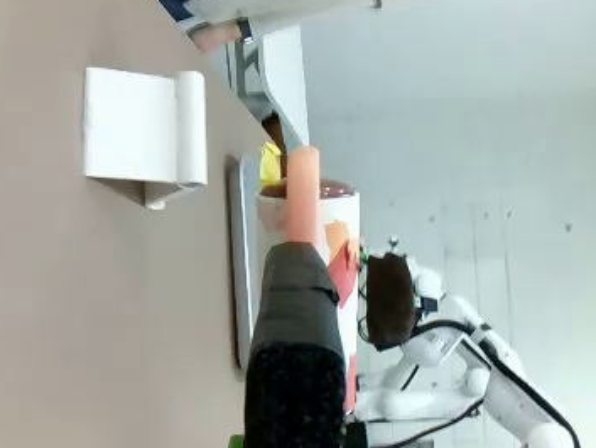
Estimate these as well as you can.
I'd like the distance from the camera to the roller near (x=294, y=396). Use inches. Approx. 4.3 inches.
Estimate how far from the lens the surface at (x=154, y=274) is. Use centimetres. Approx. 63.2 centimetres.
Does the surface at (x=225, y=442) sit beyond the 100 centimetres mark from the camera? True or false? False.
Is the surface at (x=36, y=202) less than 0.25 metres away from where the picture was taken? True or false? False.
